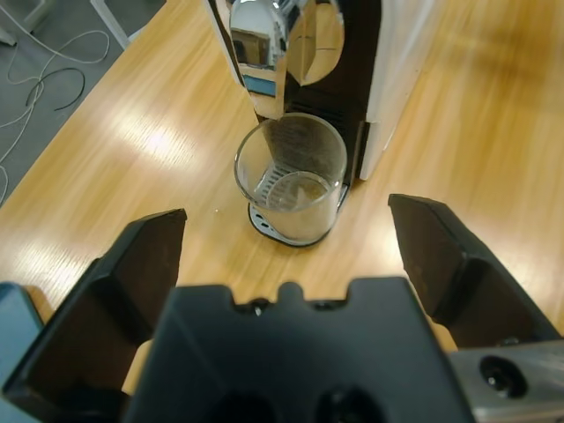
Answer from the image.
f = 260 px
Query: Which one is more in the foreground, the spot at pixel (102,217) or the spot at pixel (441,266)?
Result: the spot at pixel (441,266)
Query: I want to know how far the spot at pixel (465,96) is from the camera. A rough figure will do. Say it as you would aloud.
Result: two hundred eighty-six millimetres
Query: How much distance separates the camera from the spot at pixel (41,60)? A rough figure will do. Say it as you would aloud.
Result: one thousand six hundred eighty-one millimetres
Query: how far away is the spot at pixel (129,175) from the camera in this shot
A rough figure will do. Say it as you would aloud.
Result: three hundred eighteen millimetres
Query: quick q: the spot at pixel (404,165) farther from cam than the spot at pixel (49,124)? (Y/N)
Result: N
